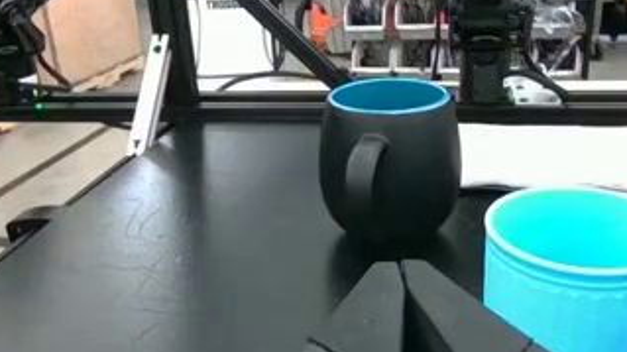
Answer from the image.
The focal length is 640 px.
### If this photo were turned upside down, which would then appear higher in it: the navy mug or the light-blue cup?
the light-blue cup

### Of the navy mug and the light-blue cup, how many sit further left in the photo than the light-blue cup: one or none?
one

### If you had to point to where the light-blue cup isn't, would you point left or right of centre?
left

